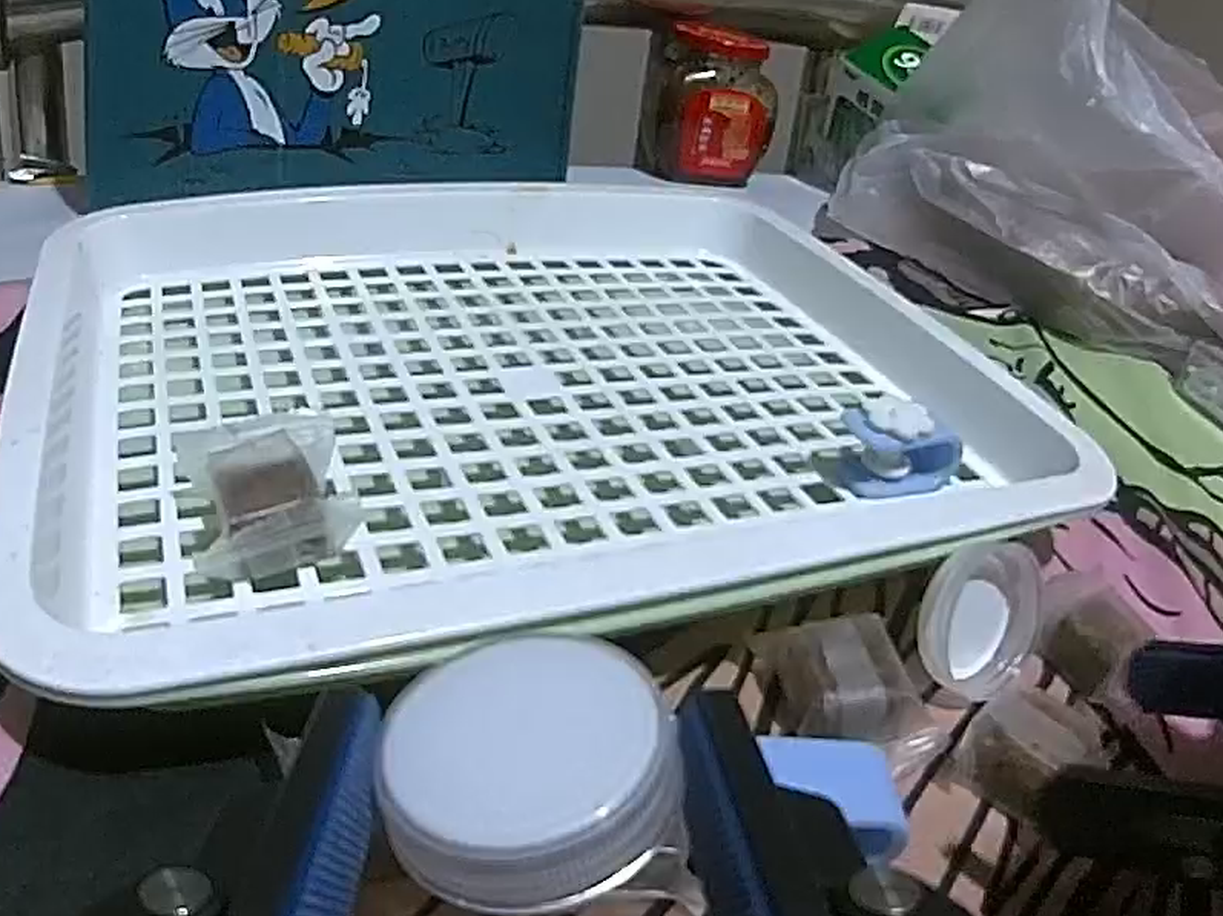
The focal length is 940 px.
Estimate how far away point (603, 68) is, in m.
1.644
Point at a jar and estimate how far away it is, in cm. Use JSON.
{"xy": [708, 128], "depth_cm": 55.8}
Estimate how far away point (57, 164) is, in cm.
48.1
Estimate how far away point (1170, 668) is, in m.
0.187
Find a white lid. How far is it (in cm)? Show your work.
Position in the image: (528, 758)
Endpoints: (380, 797), (676, 752)
Apparent span = √((676 − 380)² + (797 − 752)²) = 299 px
Physical span ≈ 3.6 cm
Distance = focal length × physical span ÷ apparent span = 940 × 3.6 ÷ 299 = 11.3 cm
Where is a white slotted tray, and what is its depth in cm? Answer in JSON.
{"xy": [588, 398], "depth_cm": 30.2}
